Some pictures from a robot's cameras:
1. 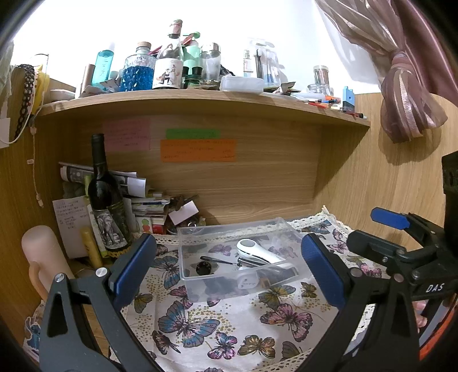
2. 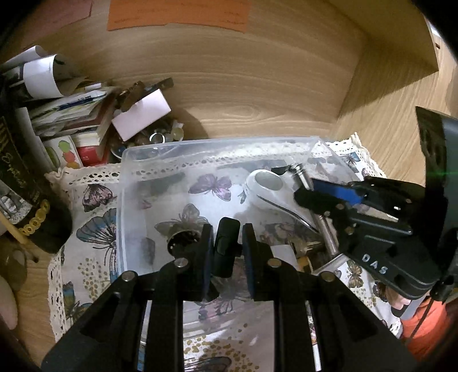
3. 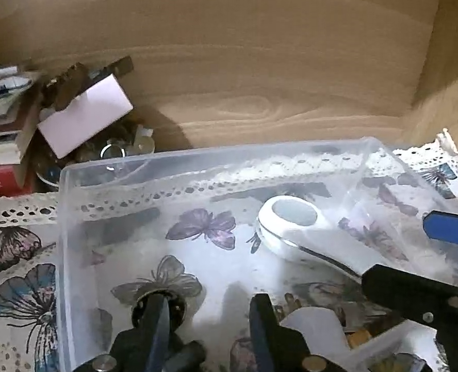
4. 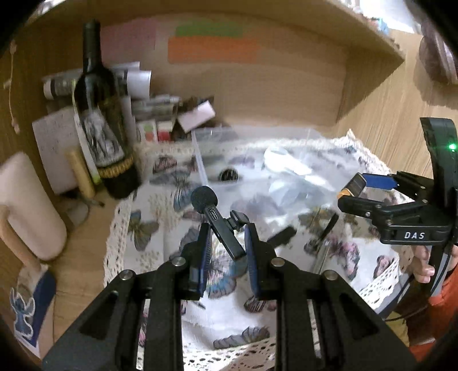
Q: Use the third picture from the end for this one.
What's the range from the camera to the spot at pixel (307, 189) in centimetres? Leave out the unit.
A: 14.9
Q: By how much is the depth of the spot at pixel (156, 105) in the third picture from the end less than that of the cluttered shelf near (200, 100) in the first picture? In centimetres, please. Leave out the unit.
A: 6.5
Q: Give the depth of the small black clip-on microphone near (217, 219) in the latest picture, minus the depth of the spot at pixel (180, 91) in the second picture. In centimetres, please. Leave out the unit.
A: -12.1
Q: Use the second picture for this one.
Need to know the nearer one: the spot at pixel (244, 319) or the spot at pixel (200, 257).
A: spot at pixel (200, 257)
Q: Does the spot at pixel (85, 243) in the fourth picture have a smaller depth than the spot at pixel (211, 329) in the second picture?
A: nope
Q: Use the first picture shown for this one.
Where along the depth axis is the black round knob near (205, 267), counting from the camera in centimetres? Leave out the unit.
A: 31.8
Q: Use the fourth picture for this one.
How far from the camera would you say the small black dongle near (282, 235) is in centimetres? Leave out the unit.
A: 21.3
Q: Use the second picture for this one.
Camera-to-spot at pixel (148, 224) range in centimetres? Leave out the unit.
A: 17.6
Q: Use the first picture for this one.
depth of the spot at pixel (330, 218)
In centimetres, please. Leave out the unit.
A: 50.9
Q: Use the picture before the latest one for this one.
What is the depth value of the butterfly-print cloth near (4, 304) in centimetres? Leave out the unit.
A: 15.8
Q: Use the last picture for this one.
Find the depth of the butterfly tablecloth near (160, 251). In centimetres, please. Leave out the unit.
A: 18.4
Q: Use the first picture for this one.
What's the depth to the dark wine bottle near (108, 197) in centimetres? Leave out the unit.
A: 26.3
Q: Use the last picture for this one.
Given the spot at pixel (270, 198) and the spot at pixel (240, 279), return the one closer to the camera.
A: spot at pixel (240, 279)
